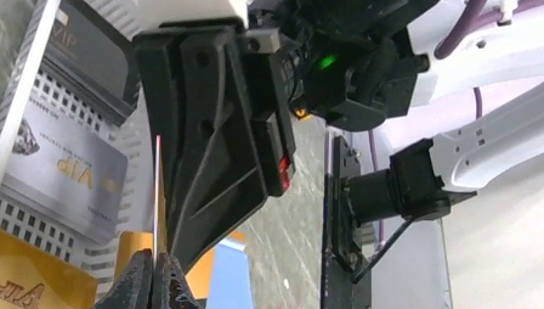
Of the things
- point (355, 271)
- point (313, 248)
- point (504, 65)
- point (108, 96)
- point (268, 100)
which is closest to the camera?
point (268, 100)

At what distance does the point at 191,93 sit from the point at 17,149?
0.321 ft

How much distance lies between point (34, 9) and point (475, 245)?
1591 millimetres

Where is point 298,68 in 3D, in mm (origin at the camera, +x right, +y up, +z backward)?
(13, 49, -320)

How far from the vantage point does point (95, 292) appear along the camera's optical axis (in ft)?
0.93

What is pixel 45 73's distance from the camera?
317 millimetres

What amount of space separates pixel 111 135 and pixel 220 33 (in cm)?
14.3

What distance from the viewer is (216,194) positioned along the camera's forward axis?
0.897 ft

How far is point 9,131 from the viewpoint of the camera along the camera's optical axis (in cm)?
23.5

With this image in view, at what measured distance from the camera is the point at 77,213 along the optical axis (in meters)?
0.28

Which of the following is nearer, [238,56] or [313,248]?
[238,56]

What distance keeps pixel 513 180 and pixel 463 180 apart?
2.972 feet

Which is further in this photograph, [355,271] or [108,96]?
[355,271]

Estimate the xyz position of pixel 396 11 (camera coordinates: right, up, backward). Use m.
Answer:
(0.067, 0.079, -0.317)

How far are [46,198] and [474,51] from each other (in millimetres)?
287

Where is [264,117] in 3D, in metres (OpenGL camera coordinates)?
(-0.005, 0.019, -0.275)

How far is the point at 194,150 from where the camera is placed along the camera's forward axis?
0.26 metres

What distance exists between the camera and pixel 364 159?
847 millimetres

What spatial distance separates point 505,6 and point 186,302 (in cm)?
34.6

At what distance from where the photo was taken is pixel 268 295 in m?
0.48

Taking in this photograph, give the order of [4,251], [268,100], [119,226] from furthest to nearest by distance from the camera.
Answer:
[119,226] → [268,100] → [4,251]

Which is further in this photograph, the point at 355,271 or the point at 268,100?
the point at 355,271

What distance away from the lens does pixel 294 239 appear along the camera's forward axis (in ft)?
1.86
